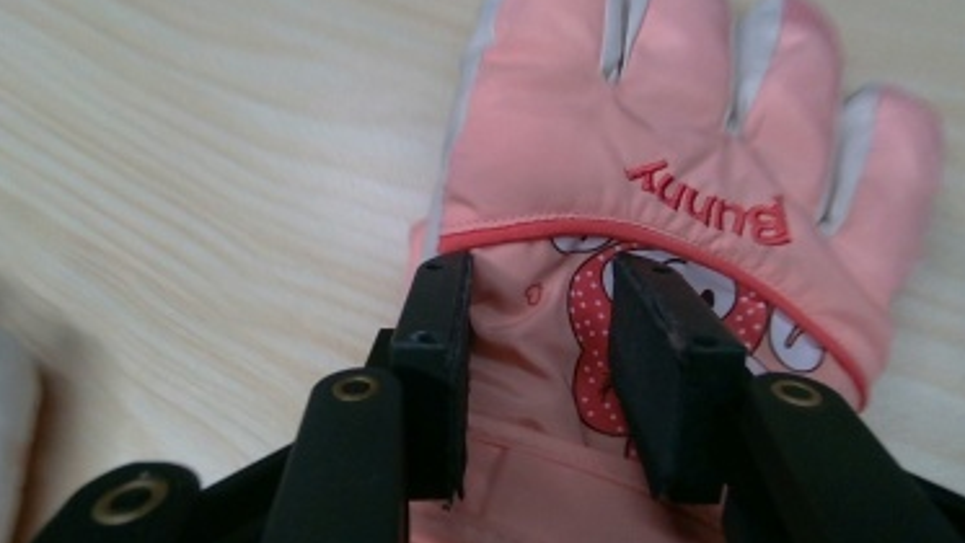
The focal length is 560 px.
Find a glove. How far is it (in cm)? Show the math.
Position in the image: (666, 143)
Endpoints: (422, 253), (916, 258)
Size in pixels = sqrt((916 - 422)^2 + (258 - 253)^2) = 494 px
Actual size: about 9.8 cm
Depth = focal length * actual size / size in pixels = 560 * 9.8 / 494 = 11.1 cm
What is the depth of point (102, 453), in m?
0.144
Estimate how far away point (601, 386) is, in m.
0.097
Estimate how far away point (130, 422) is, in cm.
14.6
